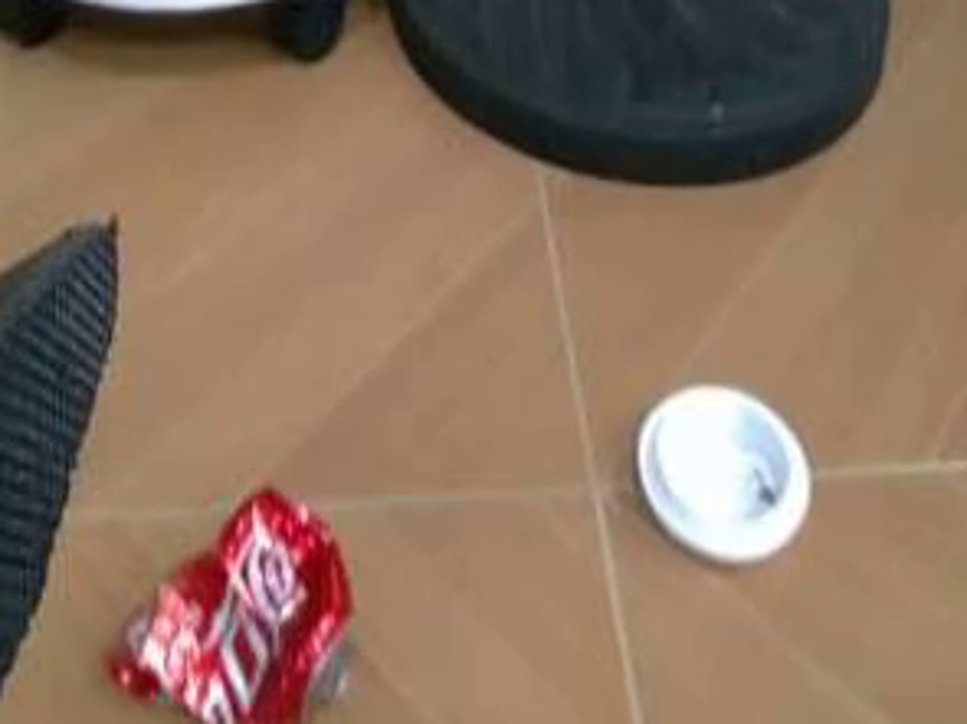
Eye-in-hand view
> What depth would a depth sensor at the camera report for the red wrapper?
49.0 cm.
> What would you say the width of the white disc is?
9.4 cm.
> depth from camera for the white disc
58.6 cm.
